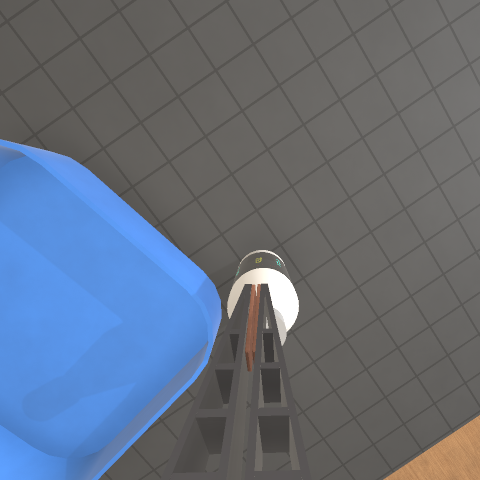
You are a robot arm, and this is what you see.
how far till the fingertips are even with the bin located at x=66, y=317
[inches]
=> 5.8 inches
The gripper needs to line up with the bottle; what side-to-side move does that take (inches)?
=> right: 0.3 inches
6 inches forward along the gripper axis — would that still leave it short of the bottle?
=> no
Sideways adjustment for the bin (inches)?
=> left: 9.5 inches
